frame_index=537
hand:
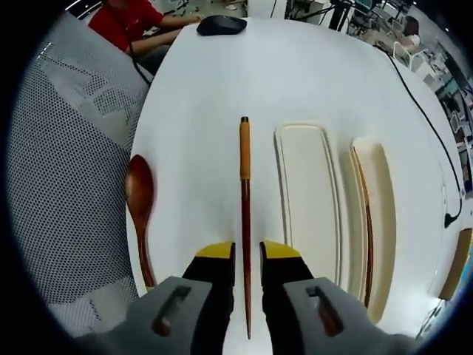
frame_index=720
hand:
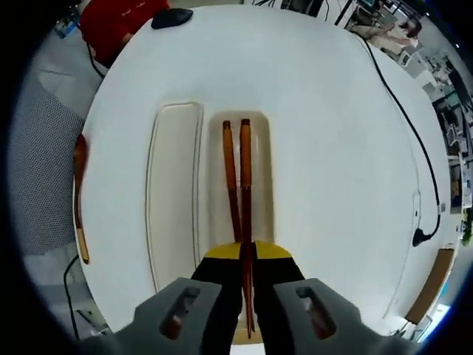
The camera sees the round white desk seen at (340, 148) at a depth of 0.15 meters.
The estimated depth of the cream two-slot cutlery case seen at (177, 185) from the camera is 0.14 meters.
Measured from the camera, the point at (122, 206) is 0.13 meters away.
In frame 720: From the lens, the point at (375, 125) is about 0.17 meters away.
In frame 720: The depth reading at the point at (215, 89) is 0.16 meters.
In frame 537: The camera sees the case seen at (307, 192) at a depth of 0.13 meters.
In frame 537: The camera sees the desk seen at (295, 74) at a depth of 0.17 meters.
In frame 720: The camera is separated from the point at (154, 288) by 0.12 meters.
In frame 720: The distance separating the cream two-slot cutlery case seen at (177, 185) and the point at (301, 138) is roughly 0.13 meters.
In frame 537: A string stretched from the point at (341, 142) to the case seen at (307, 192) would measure 0.07 meters.
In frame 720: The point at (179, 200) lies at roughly 0.13 meters from the camera.
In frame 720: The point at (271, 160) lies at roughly 0.14 meters from the camera.
